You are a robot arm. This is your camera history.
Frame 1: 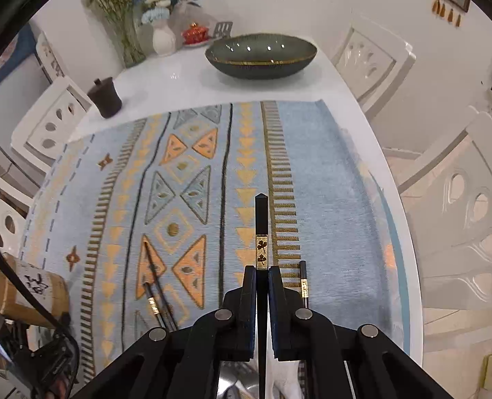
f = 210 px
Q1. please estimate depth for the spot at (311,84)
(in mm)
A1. 431

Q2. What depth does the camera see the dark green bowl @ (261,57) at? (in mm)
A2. 478

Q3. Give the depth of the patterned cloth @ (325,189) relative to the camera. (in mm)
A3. 263

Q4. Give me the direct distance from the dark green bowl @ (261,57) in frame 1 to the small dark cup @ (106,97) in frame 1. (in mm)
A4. 418

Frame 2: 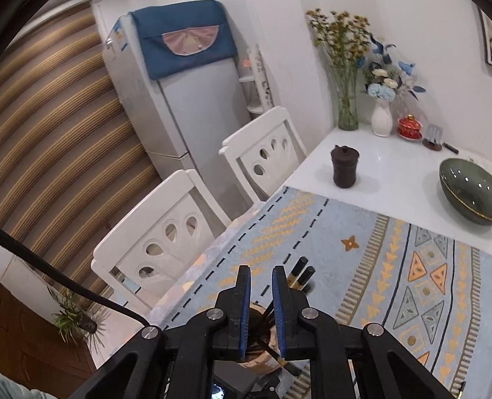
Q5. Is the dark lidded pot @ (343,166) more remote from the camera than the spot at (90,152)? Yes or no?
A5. no

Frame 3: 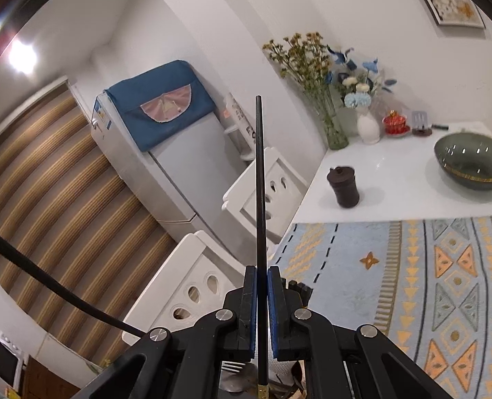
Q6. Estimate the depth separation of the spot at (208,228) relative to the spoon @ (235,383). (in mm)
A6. 905

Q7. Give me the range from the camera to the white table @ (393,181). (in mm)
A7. 503

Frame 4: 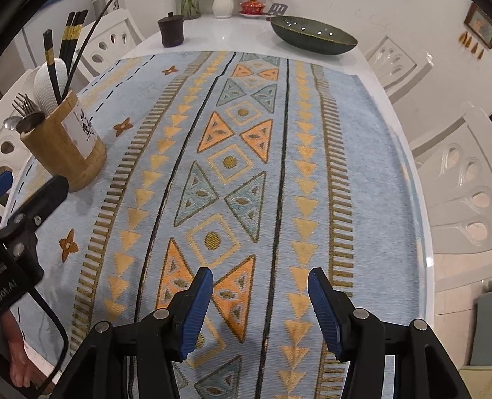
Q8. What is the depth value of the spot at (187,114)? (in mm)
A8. 295

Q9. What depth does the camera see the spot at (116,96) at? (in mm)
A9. 334

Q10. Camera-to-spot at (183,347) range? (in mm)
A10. 64

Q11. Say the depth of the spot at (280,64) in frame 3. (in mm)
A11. 687

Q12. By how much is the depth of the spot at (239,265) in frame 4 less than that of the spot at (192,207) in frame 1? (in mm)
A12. 74

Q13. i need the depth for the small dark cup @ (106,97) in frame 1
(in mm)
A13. 408

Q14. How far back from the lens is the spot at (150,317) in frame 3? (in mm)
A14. 406

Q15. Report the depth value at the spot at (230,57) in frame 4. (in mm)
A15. 414

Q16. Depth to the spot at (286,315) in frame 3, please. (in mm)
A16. 77

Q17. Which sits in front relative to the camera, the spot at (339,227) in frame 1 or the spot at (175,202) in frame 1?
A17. spot at (339,227) in frame 1

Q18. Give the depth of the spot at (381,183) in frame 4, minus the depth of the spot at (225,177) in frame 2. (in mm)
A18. -994

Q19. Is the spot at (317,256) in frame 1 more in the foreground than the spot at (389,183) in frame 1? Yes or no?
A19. yes

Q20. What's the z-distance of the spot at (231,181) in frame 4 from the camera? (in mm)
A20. 242

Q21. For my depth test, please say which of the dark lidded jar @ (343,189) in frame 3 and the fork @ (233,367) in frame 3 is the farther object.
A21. dark lidded jar

